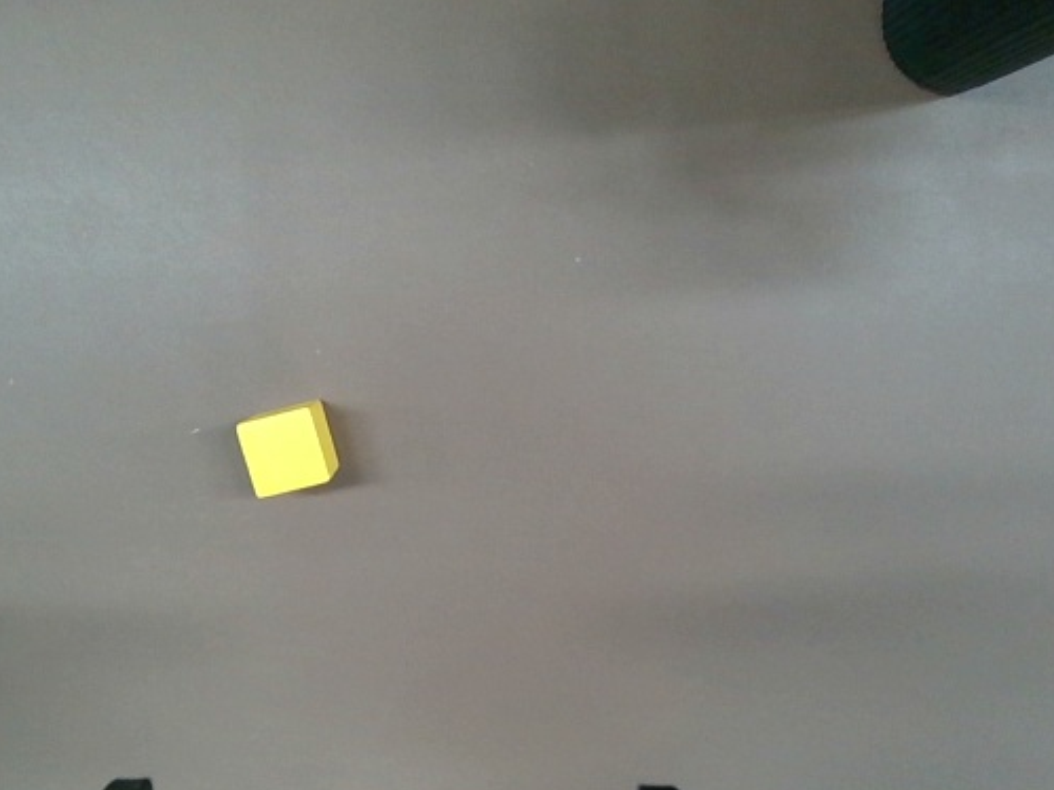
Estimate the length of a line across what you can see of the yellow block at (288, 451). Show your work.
True span: about 5.2 cm
Edges: (278, 410), (299, 489)
Span in pixels = sqrt((299 - 278)^2 + (489 - 410)^2) = 82 px
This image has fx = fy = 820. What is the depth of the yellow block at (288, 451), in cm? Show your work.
Depth = focal length * true span / span in pixels = 820 * 5.2 / 82 = 52.0 cm
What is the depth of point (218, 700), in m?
0.614
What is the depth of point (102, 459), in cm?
57.1
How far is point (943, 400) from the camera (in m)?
0.548
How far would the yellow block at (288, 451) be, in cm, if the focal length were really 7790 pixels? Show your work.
Depth = focal length * true span / span in pixels = 7790 * 5.2 / 82 = 494.0 cm
